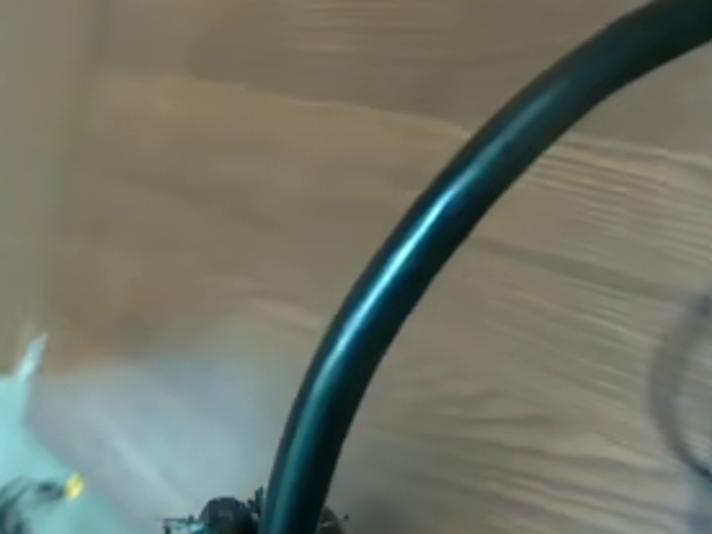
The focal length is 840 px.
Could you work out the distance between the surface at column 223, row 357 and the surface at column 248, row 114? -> ~8.4 in
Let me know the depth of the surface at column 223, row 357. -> 28.4 in.
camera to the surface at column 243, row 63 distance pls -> It's about 29.2 in away.
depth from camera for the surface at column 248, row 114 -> The camera is 28.7 in from the surface at column 248, row 114.
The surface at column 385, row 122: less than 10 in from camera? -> No
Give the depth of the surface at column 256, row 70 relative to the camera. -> Looks like 28.7 in.
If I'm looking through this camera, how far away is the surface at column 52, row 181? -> Roughly 36.7 in.
